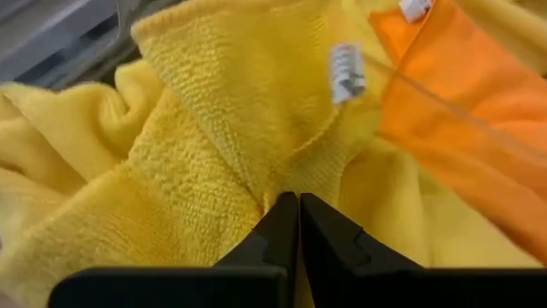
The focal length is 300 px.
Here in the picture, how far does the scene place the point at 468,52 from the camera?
22.1cm

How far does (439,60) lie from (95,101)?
0.744 ft

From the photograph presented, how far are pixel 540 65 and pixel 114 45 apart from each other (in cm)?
32.7

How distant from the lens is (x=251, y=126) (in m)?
0.108

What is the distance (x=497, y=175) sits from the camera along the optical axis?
0.169m

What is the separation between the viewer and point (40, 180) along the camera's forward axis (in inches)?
4.57

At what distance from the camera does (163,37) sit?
0.104 m

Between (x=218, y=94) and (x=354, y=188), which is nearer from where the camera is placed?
(x=218, y=94)

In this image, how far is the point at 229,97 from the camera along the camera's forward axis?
10.6 centimetres

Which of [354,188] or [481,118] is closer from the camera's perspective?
[354,188]

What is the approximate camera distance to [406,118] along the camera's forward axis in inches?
8.11

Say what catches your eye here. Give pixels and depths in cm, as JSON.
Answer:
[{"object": "yellow towel", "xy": [250, 184], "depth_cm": 10.8}]

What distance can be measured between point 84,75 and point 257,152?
0.188 metres

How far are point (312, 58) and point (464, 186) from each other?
0.383ft

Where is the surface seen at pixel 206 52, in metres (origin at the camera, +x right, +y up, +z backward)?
(-0.024, 0.036, -0.105)

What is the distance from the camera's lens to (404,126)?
204 millimetres

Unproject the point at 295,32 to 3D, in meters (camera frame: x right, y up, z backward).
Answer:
(0.009, 0.050, -0.121)

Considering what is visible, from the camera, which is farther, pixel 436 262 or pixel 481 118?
pixel 481 118
